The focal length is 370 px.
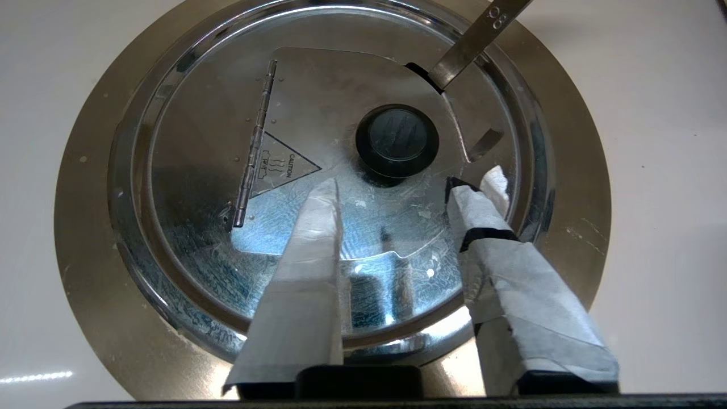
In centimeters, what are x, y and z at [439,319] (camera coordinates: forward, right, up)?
(17.3, 3.5, -5.4)

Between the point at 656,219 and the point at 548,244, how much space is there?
6.4 cm

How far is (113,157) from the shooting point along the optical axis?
0.191 m

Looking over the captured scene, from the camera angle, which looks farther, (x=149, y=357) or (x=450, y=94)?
(x=450, y=94)

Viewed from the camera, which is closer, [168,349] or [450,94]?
[168,349]

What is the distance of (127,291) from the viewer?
0.558 feet

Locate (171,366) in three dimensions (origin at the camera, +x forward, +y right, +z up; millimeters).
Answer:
(160, -86, -72)

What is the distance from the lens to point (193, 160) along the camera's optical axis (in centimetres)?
19.4

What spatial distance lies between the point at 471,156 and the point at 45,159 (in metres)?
0.236

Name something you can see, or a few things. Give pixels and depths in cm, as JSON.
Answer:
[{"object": "knob", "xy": [397, 139], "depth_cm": 19.5}, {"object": "lid", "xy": [199, 142], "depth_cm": 19.8}]

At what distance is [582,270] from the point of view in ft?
0.596

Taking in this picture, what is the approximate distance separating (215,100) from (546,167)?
0.617 feet

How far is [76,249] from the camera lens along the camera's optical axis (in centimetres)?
17.8

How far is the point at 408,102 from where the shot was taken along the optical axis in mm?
224

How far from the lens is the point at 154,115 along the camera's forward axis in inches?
7.92

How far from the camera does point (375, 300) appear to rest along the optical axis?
178mm

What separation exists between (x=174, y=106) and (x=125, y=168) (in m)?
0.044
